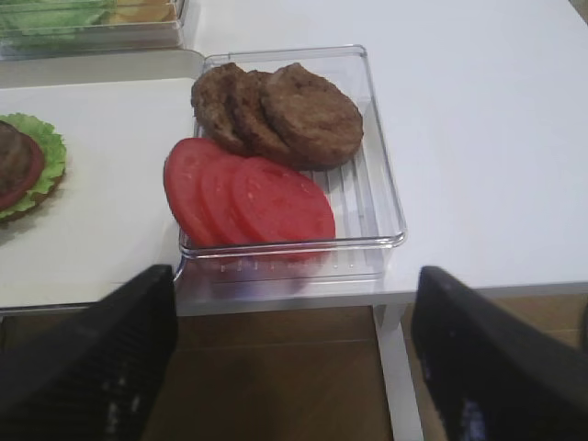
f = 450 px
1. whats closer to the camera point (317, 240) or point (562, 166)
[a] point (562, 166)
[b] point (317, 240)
[b]
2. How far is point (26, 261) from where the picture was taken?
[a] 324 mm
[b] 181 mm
[a]
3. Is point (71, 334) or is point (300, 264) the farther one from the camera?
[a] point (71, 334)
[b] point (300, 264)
[b]
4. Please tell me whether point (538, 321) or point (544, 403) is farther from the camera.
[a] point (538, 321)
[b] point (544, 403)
[a]
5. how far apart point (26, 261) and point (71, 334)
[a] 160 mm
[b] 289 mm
[b]
